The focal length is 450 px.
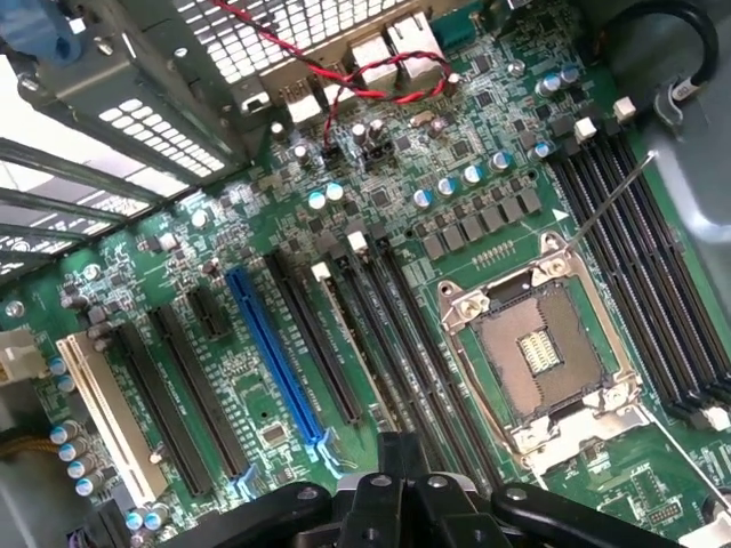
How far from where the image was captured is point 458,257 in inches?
8.65

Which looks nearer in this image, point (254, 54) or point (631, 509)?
point (254, 54)

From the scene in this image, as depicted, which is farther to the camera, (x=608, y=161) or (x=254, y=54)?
(x=608, y=161)

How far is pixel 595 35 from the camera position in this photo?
0.213 m

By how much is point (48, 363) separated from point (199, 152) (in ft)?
0.440

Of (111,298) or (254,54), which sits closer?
(254,54)

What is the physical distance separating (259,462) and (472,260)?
0.474 ft

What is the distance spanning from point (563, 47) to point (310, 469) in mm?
243

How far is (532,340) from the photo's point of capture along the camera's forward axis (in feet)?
0.724

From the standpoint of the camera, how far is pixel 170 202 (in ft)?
0.722

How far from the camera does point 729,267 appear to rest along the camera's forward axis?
208mm

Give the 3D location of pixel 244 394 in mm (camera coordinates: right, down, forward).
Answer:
(-59, 57, 221)

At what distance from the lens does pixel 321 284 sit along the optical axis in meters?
0.219

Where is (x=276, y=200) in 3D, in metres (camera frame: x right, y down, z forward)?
(-0.043, -0.039, 0.219)

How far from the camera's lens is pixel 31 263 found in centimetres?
20.9

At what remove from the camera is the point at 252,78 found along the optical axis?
0.598ft

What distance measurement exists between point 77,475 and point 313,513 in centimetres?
18.1

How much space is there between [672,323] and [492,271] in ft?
0.301

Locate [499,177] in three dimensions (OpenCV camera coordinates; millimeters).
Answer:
(66, -50, 219)

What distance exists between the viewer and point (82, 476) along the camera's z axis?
0.215 m

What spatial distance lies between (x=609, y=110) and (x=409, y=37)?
10.8 centimetres
